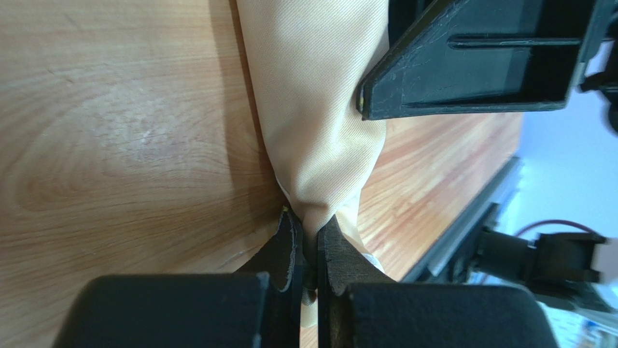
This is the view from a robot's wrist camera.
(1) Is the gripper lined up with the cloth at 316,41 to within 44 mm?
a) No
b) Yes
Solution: a
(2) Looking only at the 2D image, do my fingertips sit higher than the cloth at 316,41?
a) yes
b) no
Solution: b
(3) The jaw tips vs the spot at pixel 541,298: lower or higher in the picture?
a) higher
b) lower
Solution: a
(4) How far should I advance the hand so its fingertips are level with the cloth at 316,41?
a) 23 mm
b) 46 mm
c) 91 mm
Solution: a
